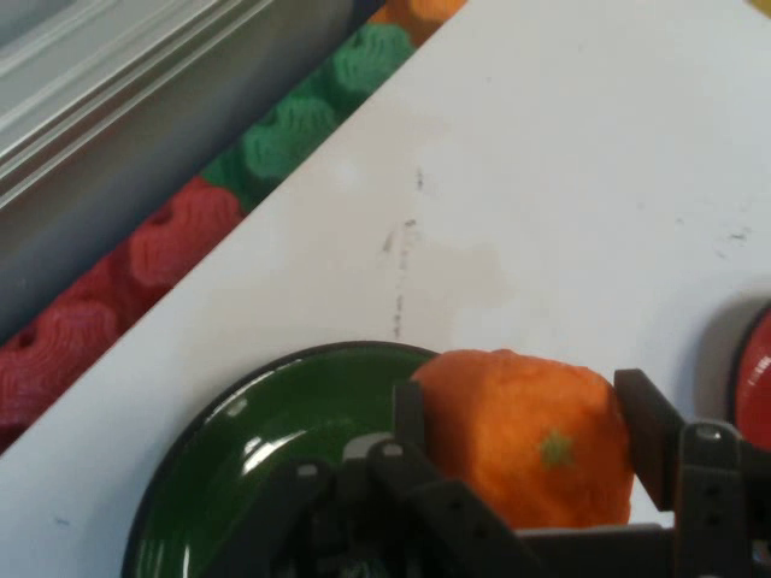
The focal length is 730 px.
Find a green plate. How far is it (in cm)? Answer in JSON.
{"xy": [322, 396], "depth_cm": 37.5}
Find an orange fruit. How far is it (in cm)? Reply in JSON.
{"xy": [528, 428], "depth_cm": 15.8}
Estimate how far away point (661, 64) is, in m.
0.594
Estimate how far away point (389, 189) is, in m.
0.464
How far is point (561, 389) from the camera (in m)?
0.165
